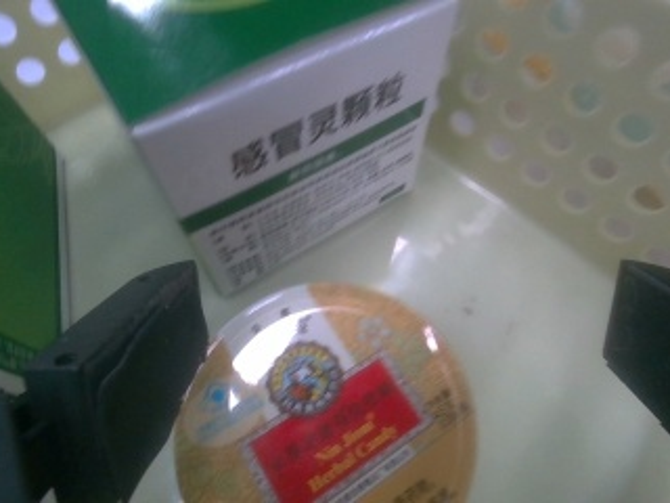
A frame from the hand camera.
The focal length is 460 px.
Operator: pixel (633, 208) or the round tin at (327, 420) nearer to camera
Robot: The round tin at (327, 420)
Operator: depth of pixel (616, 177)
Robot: 12.5 cm
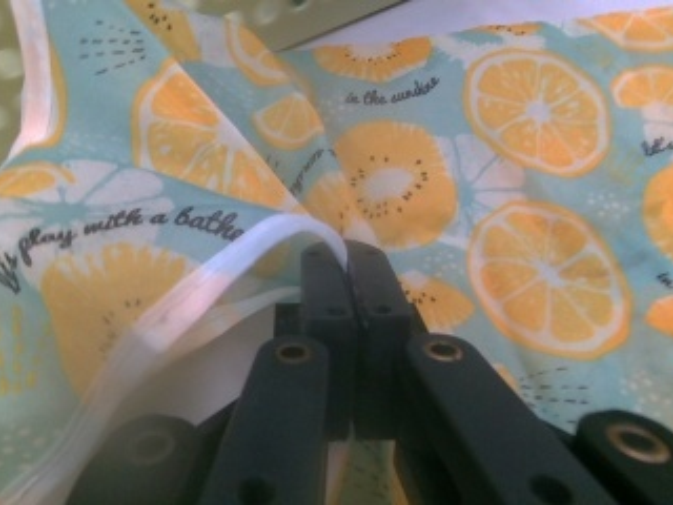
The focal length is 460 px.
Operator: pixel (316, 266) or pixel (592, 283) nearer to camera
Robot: Pixel (316, 266)
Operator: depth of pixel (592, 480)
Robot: 5.0 cm
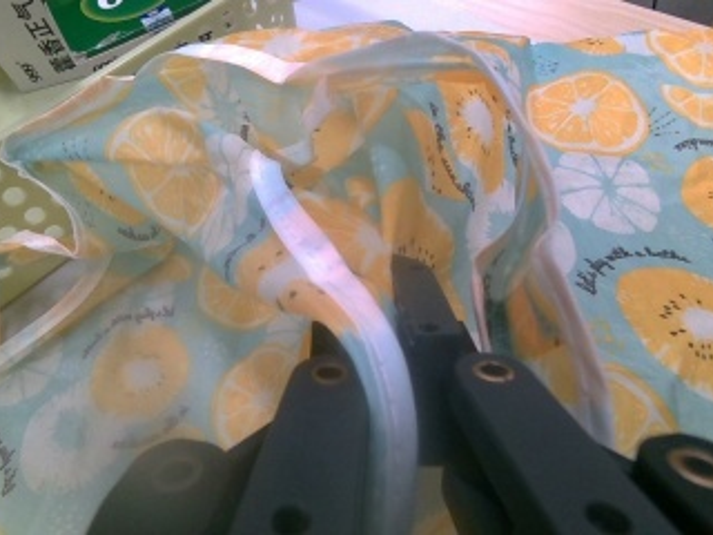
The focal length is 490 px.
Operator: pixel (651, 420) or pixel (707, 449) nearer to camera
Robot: Pixel (707, 449)
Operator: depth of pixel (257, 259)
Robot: 10.2 cm
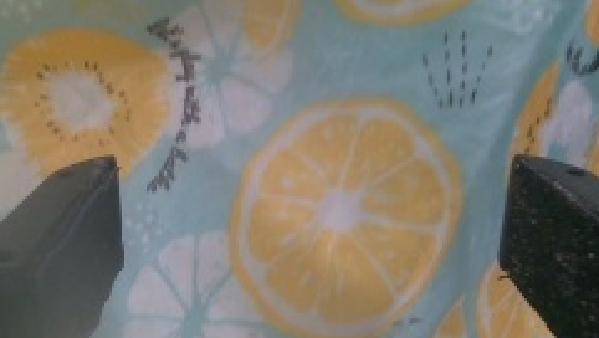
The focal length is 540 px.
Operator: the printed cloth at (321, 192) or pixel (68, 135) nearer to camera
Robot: The printed cloth at (321, 192)
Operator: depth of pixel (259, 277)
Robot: 12.8 cm
